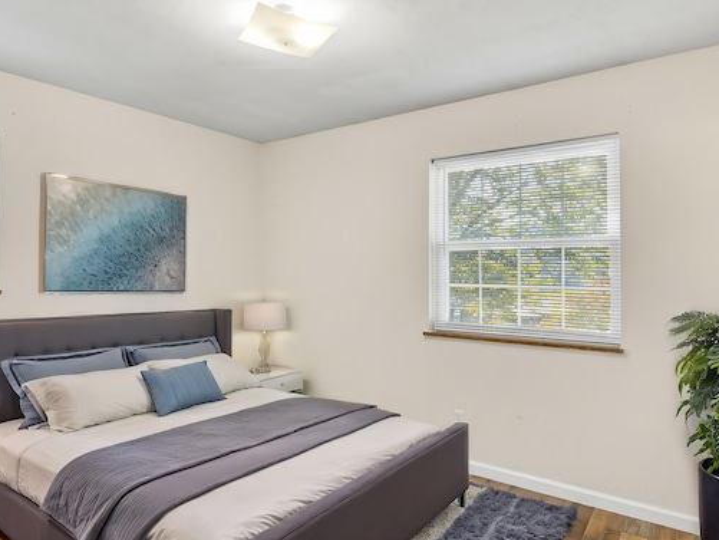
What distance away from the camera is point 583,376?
302 centimetres

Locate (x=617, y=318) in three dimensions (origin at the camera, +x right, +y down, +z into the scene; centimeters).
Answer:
(158, 29, 295)

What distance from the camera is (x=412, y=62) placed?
290 centimetres

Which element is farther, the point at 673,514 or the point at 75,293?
the point at 75,293

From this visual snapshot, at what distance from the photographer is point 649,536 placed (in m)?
2.63

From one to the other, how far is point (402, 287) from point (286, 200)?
1495 millimetres

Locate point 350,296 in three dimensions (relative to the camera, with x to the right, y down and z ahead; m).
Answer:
(-0.07, 0.22, 4.18)

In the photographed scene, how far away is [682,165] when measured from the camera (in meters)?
2.69

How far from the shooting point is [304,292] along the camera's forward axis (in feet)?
14.7

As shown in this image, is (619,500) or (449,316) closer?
(619,500)

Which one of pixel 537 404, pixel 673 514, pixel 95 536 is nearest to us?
pixel 95 536

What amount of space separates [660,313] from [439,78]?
194 centimetres

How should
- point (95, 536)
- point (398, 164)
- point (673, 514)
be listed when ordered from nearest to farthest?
point (95, 536), point (673, 514), point (398, 164)

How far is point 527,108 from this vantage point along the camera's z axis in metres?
3.24

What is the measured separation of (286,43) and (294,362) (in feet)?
9.46

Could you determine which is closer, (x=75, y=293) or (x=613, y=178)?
(x=613, y=178)

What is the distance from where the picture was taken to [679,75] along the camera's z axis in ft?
8.80

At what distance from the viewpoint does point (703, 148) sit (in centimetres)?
262

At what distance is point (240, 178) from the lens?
4.65m

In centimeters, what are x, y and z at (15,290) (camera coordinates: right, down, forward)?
(-217, 13, 327)

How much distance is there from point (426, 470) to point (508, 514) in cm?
73

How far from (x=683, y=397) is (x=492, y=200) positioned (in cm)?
167

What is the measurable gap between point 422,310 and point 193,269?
1967 millimetres
